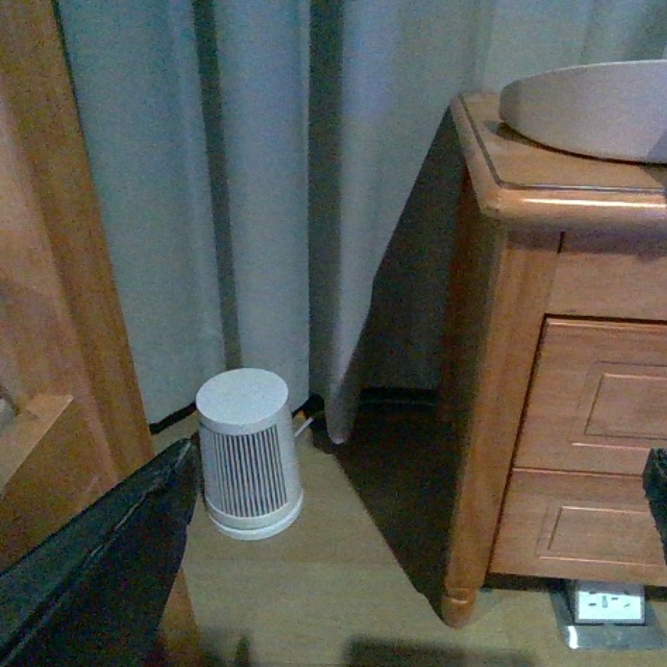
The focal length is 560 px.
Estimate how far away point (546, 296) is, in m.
0.39
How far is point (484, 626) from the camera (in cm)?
63.7
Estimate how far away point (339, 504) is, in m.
0.79
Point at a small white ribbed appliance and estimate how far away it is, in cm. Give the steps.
Location: (247, 451)
Edges: (237, 368), (259, 539)
Span in pixels = √((259 - 237)² + (539 - 368)²) = 172 px
Physical span ≈ 23.0 cm
Depth = focal length · physical span / span in pixels = 560 · 23.0 / 172 = 74.9 cm
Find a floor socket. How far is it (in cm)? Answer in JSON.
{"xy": [609, 605], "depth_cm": 62.5}
